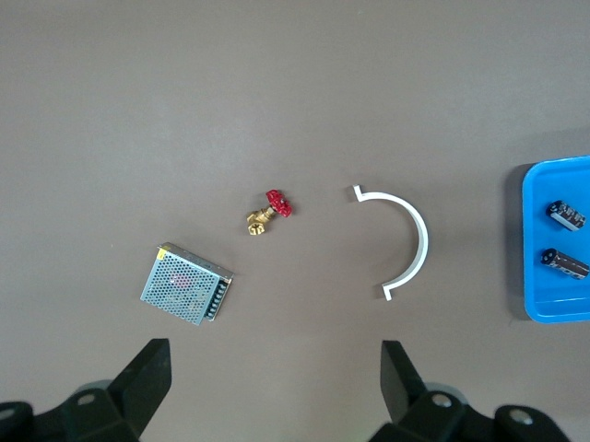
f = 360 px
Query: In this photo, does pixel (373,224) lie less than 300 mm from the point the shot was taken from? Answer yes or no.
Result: no
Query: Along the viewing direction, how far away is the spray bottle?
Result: No spray bottle in view, so I can't say.
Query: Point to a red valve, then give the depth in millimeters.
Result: (270,211), 568 mm
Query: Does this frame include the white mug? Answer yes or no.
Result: no
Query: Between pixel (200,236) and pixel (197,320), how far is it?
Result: 146 mm
